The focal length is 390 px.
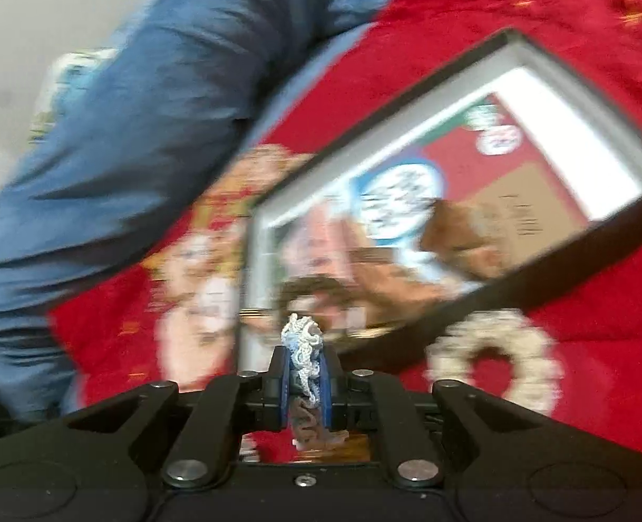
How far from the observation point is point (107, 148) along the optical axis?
21.26 inches

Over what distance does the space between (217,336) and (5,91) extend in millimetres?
1299

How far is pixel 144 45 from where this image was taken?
511 mm

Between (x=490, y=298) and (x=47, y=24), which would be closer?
(x=490, y=298)

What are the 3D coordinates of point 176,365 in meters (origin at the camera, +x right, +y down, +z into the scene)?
(-0.160, 0.117, 0.406)

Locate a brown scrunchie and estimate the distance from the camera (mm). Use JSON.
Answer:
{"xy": [307, 298], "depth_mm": 278}

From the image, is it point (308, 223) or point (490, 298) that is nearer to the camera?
point (490, 298)

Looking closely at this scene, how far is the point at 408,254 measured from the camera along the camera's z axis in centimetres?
27.6

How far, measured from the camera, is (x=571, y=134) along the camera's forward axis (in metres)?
0.23

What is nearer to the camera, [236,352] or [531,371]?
[531,371]

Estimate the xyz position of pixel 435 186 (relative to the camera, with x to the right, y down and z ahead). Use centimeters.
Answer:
(8.7, -5.6, 28.9)

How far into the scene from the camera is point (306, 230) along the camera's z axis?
1.216ft

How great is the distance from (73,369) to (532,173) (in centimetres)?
79.1

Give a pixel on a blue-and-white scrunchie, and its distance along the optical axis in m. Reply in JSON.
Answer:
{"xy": [304, 350], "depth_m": 0.128}

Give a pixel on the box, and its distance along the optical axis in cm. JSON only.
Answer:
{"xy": [623, 240], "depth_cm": 15.7}

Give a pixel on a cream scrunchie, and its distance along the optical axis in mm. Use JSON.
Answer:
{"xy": [497, 366], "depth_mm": 190}

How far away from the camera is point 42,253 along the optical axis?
0.54 meters

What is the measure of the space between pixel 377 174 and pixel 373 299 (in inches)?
5.88

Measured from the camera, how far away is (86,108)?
522 mm

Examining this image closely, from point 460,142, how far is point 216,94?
1.457ft

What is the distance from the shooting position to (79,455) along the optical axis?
52 millimetres
